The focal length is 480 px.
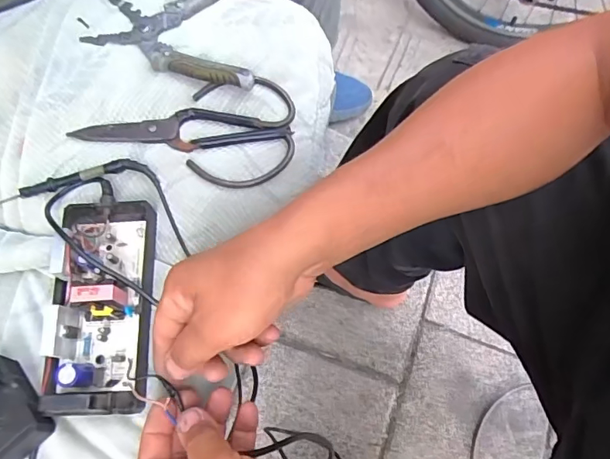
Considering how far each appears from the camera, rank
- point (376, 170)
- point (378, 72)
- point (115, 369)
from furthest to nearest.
1. point (378, 72)
2. point (115, 369)
3. point (376, 170)

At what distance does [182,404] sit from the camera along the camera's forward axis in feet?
1.16

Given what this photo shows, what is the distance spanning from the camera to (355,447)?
29.66 inches

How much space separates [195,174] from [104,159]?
0.09m

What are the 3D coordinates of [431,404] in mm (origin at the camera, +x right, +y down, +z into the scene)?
(206, 286, 795)

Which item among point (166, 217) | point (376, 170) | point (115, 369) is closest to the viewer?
point (376, 170)

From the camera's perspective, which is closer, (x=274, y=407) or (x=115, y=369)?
(x=115, y=369)

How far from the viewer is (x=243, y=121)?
44.1 cm

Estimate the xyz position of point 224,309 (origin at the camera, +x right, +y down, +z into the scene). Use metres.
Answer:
(-0.052, 0.051, 0.306)

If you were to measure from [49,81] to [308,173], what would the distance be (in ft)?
0.85

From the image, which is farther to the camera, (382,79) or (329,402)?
(382,79)

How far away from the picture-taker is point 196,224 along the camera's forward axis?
1.378ft

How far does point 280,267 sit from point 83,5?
365mm

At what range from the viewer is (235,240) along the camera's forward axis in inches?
12.77

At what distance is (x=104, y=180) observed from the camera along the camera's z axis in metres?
0.42

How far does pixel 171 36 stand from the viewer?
1.515 feet

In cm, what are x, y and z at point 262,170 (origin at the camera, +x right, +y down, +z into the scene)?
(-3.8, -5.1, 42.8)

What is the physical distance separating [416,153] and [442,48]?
35.72 inches

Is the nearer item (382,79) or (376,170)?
(376,170)

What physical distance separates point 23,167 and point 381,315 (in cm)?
59.1

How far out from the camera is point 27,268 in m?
0.41

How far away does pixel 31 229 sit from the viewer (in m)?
0.44

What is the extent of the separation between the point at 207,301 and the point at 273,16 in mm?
316
